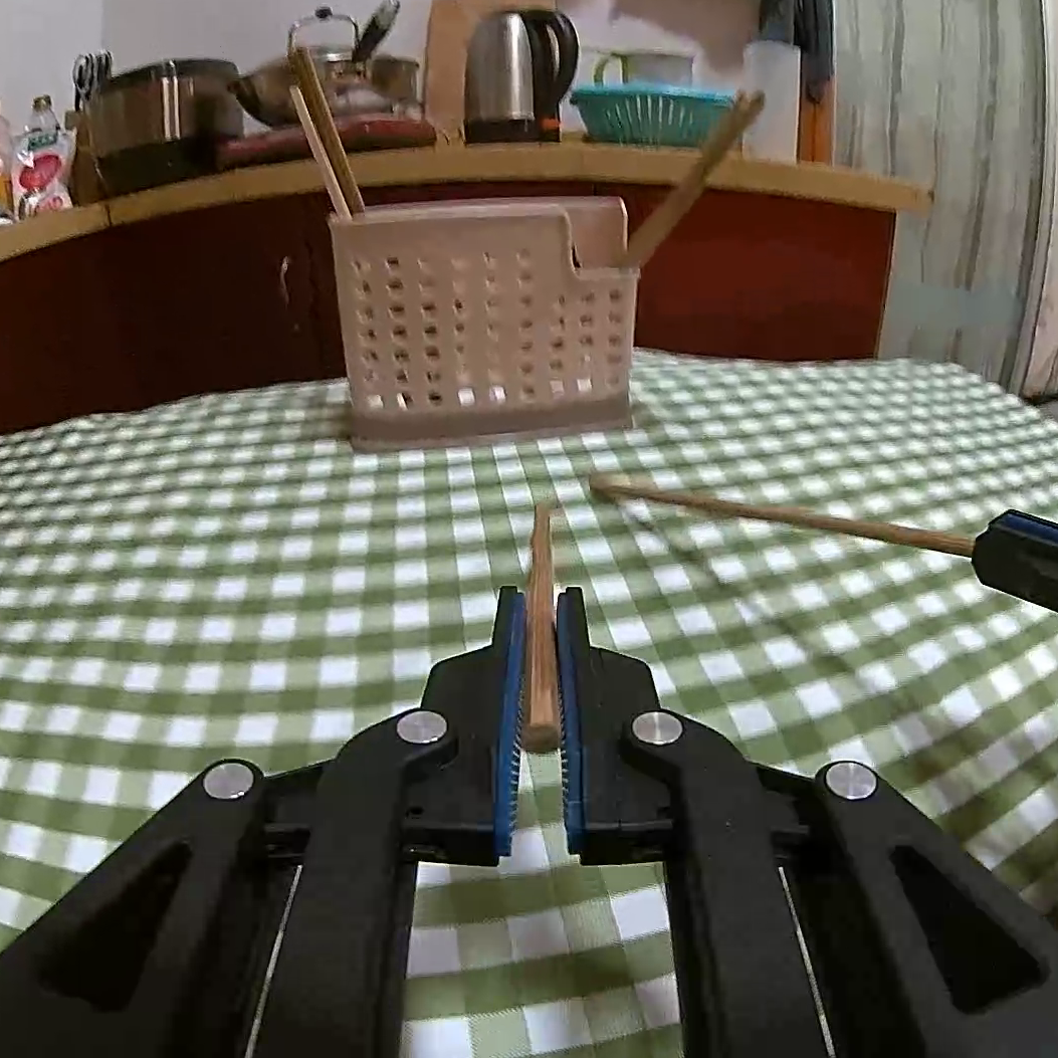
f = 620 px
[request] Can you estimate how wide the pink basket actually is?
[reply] 0.179 m
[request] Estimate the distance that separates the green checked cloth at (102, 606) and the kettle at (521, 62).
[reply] 0.858 m
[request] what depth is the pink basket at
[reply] 0.353 m
